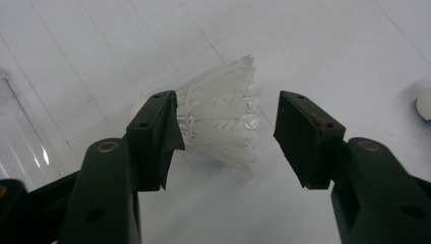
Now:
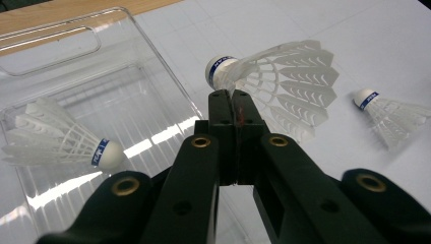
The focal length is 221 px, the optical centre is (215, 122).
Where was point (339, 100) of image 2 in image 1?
[383, 103]
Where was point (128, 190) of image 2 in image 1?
on the gripper
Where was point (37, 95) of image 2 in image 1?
out of view
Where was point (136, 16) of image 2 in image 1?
out of view
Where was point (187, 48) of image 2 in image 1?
[92, 22]
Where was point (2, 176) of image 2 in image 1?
out of view
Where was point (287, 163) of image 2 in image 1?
on the gripper
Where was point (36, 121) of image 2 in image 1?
out of view
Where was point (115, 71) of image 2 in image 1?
out of view
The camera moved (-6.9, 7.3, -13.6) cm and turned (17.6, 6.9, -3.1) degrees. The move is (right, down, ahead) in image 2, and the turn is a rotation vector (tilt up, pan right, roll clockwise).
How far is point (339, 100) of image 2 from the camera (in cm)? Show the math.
Same point in image 1: (383, 103)
Lens distortion: small
With the camera's turn undone = (383, 103) rotated by (-17.6, -6.9, 3.1) degrees = (347, 179)
Shift in y = 179 − 100 = 79 px
Pixels from centre = 179 − 122 = 57 px
Depth = (focal length × move down − pixels from centre × move ahead) / shift = (221 × 7.3 − 57 × (-13.6)) / 79 = (1613.3 − (-775.2)) / 79 = 2388.5 / 79 = 30.2 cm
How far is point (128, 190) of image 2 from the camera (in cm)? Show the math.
Same point in image 1: it moves with the camera, so can't triangulate
Estimated depth ≈ 6.0 cm
